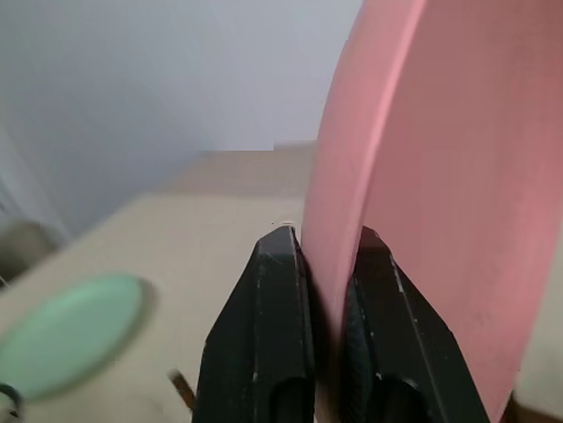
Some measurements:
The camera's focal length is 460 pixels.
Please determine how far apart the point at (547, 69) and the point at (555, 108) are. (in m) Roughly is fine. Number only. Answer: 0.02
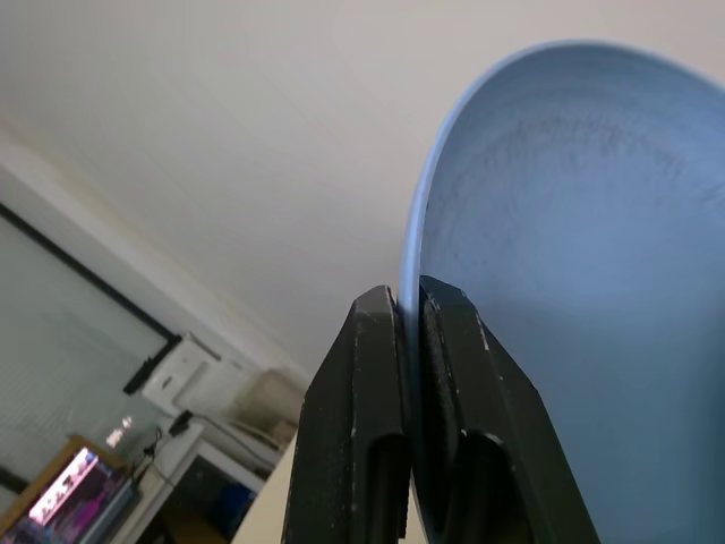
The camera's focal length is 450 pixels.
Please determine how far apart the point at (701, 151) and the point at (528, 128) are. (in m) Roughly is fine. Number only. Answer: 0.07
